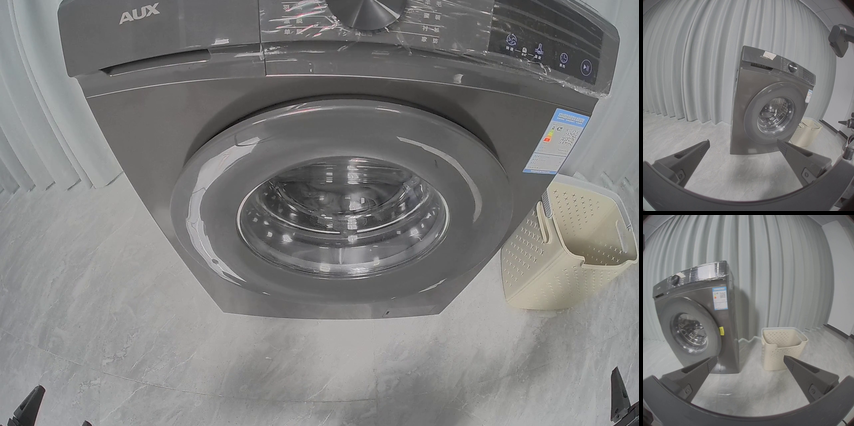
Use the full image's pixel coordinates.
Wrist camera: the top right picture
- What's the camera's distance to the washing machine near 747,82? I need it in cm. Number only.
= 35.5
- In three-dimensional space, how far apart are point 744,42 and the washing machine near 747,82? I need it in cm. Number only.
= 67.8
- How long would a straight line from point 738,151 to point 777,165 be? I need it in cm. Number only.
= 41.3
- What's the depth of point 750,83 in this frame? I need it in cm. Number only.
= 36.0
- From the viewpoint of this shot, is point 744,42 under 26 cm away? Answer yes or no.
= No
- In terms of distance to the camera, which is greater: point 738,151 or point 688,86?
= point 688,86
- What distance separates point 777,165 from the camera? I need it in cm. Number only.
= 54.4
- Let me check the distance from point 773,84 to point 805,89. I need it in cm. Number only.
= 29.9
